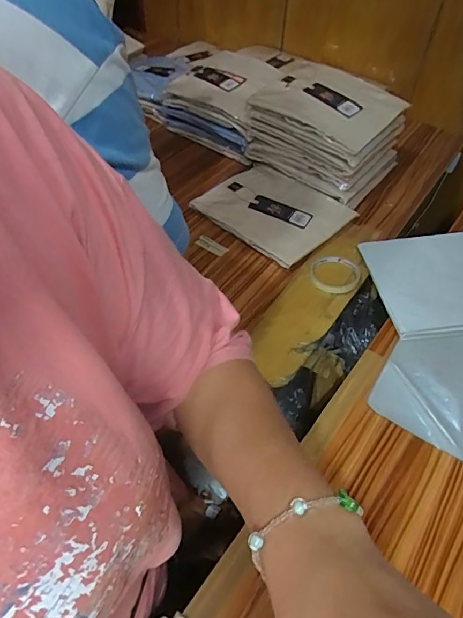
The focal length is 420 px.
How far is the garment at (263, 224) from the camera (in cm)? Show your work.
Opposite edges: (189, 204), (356, 215)
Real span: about 32.3 cm
Apparent span = sqrt((356 - 189)^2 + (215 - 204)^2) = 167 px
Depth = focal length * real span / apparent span = 420 * 32.3 / 167 = 81.2 cm
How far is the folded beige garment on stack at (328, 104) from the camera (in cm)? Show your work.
Opposite edges: (248, 102), (409, 105)
Real span: about 31.3 cm
Apparent span = sqrt((409 - 248)^2 + (105 - 102)^2) = 161 px
Depth = focal length * real span / apparent span = 420 * 31.3 / 161 = 81.7 cm
